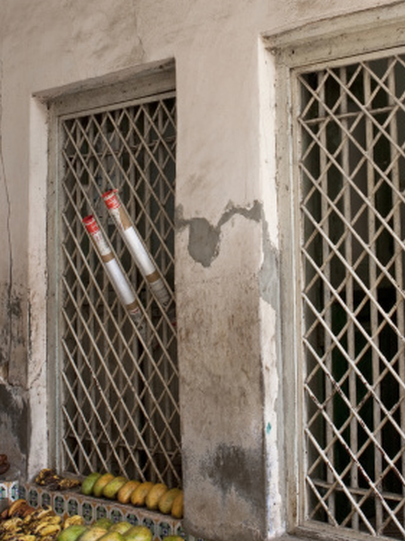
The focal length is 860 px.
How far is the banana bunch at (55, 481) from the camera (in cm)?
480.9
